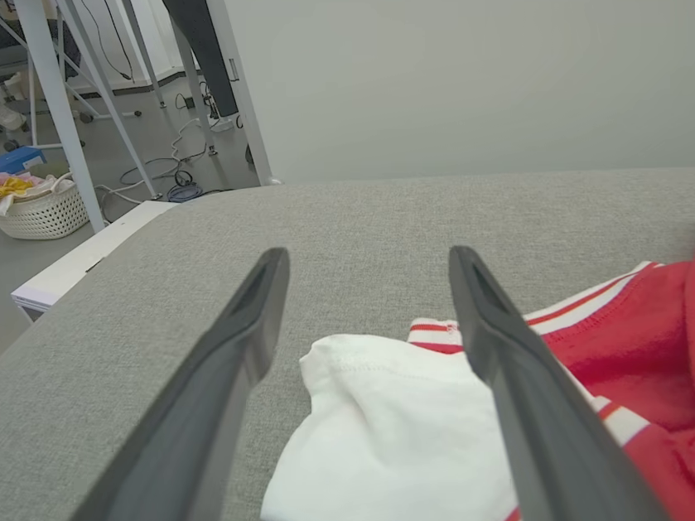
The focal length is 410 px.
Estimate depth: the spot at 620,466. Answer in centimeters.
5.4 cm.
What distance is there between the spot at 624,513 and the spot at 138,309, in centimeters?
32.2 cm.
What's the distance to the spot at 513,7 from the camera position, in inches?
19.2 in.
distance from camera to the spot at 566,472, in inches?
2.2 in.
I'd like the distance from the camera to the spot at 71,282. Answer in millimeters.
708 mm.
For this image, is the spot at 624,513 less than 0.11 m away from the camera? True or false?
True.
